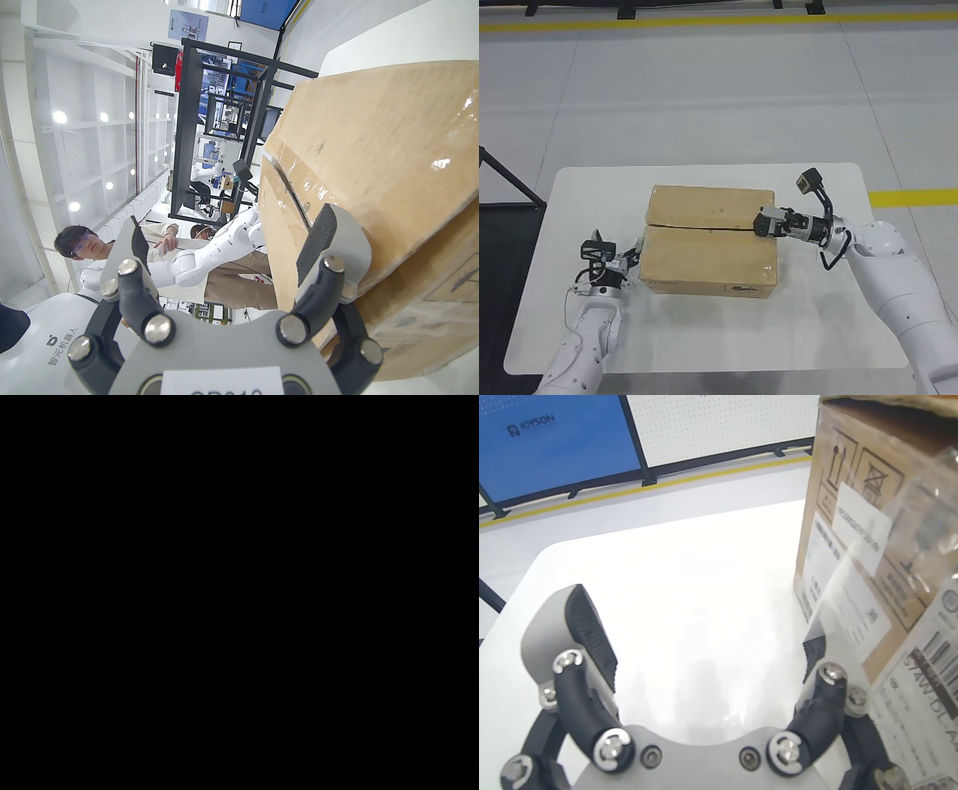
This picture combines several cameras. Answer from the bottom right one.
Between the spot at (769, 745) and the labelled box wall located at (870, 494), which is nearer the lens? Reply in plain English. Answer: Of the labelled box wall located at (870, 494) and the spot at (769, 745), the one in front from the camera's view is the spot at (769, 745).
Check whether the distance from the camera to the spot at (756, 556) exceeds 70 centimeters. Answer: nope
